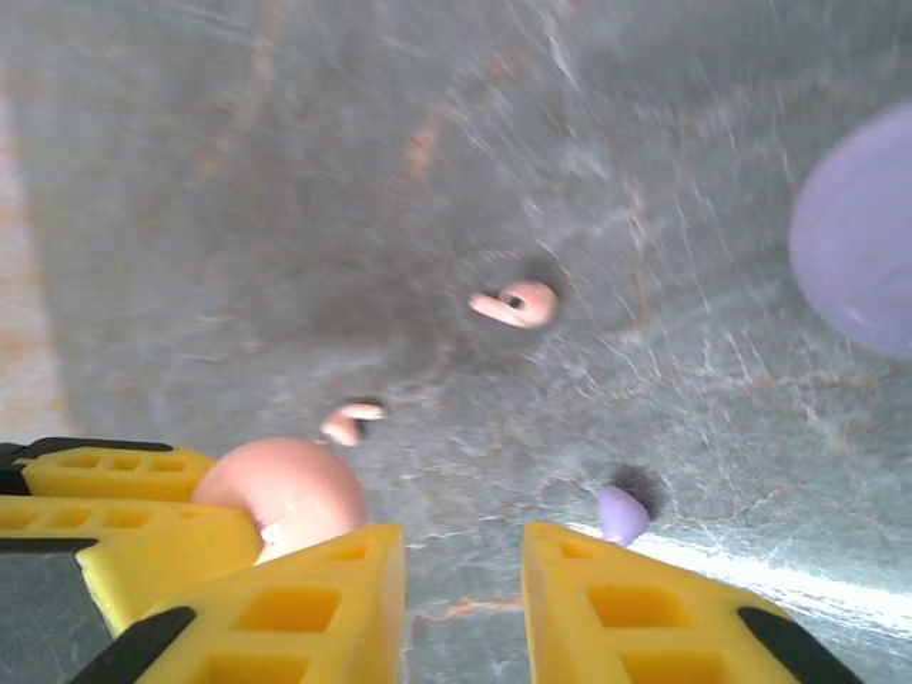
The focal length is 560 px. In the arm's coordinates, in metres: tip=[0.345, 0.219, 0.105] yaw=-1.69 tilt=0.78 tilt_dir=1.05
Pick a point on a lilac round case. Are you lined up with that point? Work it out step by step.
Lilac round case: pixel (850, 235)
Spot straight below the gripper: (670, 421)
Offset right in the image: about 0.039 m
Offset up in the image: about 0.051 m
Image right, in the arm's axes = (cos(yaw), sin(yaw)) = (cos(-1.69), sin(-1.69)) = (-0.119, -0.993)
Image up, in the arm's axes = (-sin(yaw), cos(yaw)) = (0.993, -0.119)
Move = offset right * image right + offset up * image up = 0.039 * (-0.119, -0.993) + 0.051 * (0.993, -0.119) = (0.046, -0.045) m
Goal = tip + move = (0.345, 0.219) + (0.046, -0.045) = (0.391, 0.174) m
Distance to move = sqrt(0.046^2 + (-0.045)^2) = 0.064 m
Lined up (within 0.02 m)? 0.064 >= 0.02, so no
